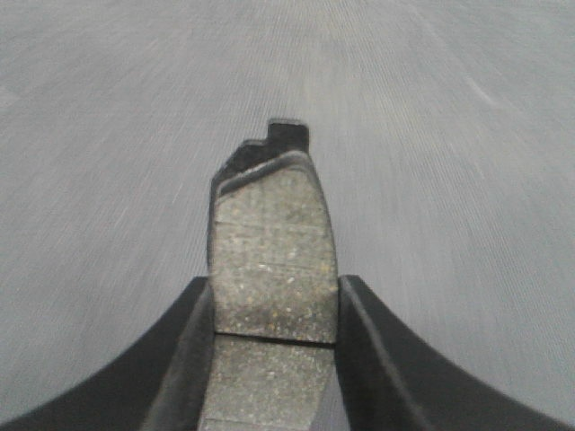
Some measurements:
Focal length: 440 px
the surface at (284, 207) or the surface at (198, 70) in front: the surface at (284, 207)
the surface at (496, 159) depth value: 21.4 cm
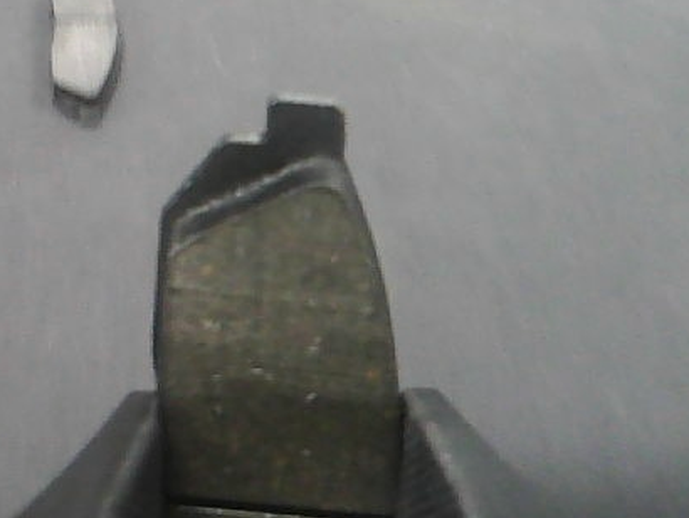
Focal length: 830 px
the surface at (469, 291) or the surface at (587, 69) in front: the surface at (469, 291)
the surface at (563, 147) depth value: 46.6 cm
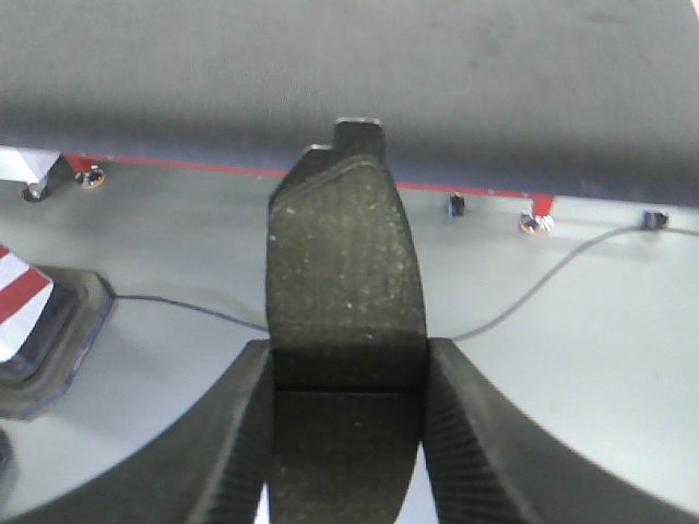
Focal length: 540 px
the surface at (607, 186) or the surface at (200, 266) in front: the surface at (607, 186)
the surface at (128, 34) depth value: 61.4 cm
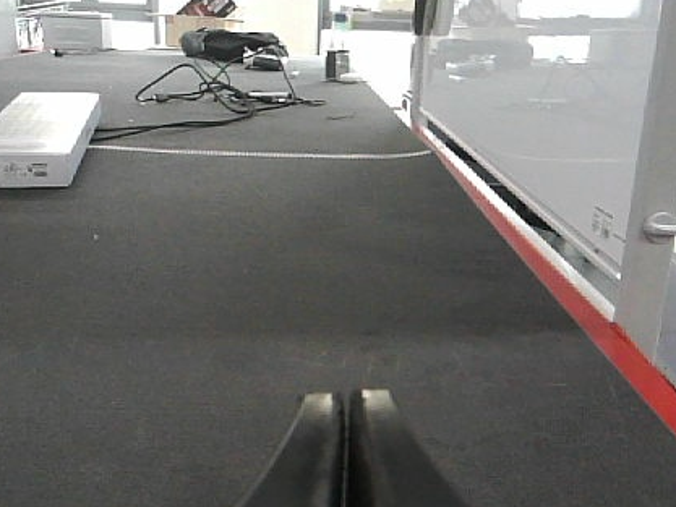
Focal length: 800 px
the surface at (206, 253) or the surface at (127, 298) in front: the surface at (127, 298)
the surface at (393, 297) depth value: 72.1 cm
